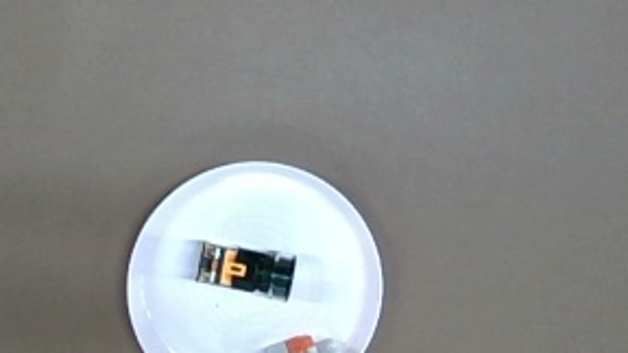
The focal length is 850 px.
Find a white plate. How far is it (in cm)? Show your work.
Position in the image: (197, 330)
Opposite edges: (143, 343), (367, 231)
Size in the image = sqrt((367 - 143)^2 + (343 - 231)^2) = 250 px
Actual size: about 18.2 cm
Distance = focal length * actual size / size in the image = 850 * 18.2 / 250 = 61.9 cm
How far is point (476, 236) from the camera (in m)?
0.629
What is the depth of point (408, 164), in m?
0.623
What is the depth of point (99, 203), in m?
0.618
